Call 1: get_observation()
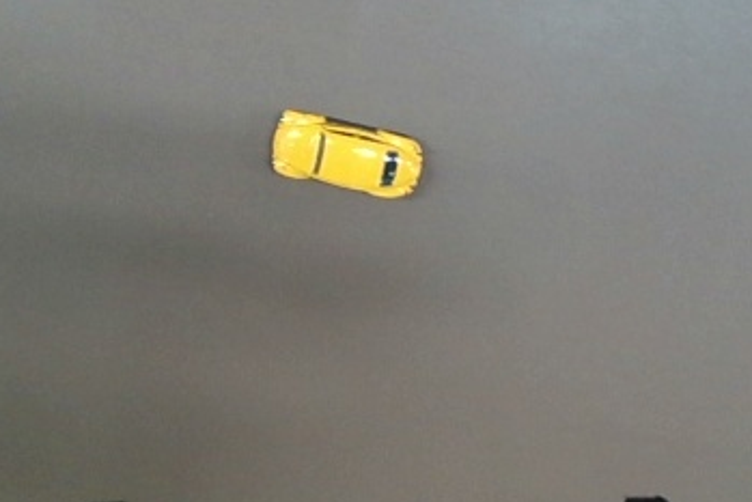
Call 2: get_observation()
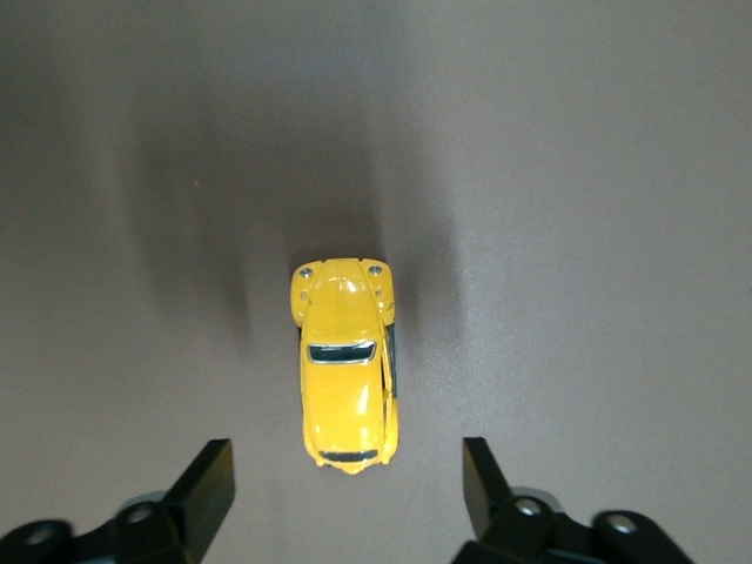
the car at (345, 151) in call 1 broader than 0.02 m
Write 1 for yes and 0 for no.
1
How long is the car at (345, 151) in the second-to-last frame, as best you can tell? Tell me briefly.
0.106 m.
